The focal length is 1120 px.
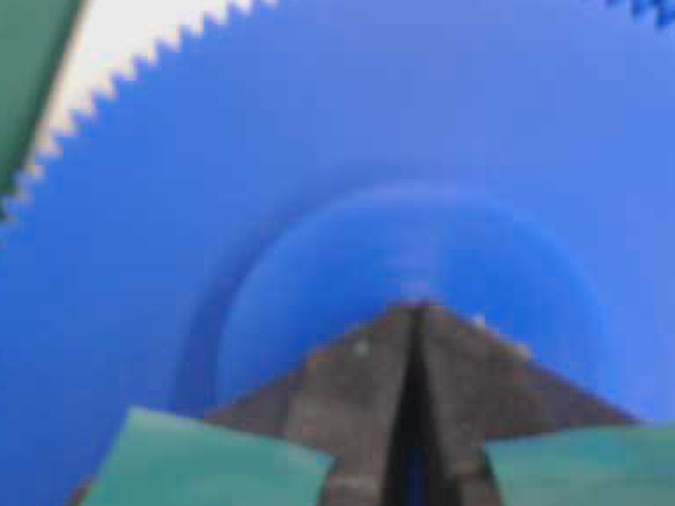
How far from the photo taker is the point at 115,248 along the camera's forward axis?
5.84 inches

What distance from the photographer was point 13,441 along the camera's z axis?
5.60 inches

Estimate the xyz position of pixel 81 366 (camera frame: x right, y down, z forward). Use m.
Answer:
(-0.033, 0.015, 0.144)

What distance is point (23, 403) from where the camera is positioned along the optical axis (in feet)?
0.470

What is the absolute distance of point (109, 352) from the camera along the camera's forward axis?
145 mm

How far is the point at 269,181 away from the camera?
15.0 centimetres

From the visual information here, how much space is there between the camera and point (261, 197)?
0.149 metres

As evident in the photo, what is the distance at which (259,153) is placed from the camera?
0.151 meters

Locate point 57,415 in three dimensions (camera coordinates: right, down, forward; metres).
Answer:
(-0.036, 0.021, 0.143)

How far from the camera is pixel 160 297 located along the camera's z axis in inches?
5.76

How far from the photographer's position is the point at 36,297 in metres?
0.147

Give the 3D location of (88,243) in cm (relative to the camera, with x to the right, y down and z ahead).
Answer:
(-3.3, -0.1, 14.9)
